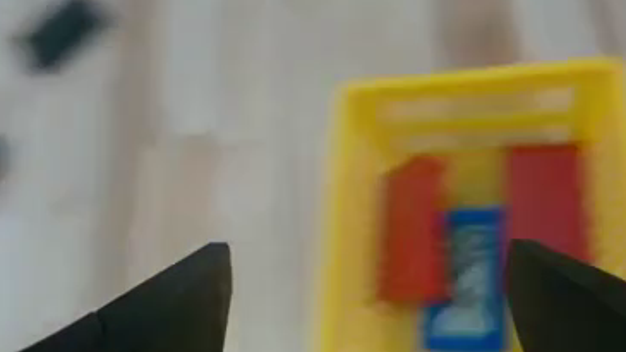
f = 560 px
Where's the red block at (414, 282) relative to the claw, left or right? Going by the photo, right.
What is the forward (approach-axis) distance from the jaw tips to the red block at (414, 282)? A rough figure will do. 0.10m.
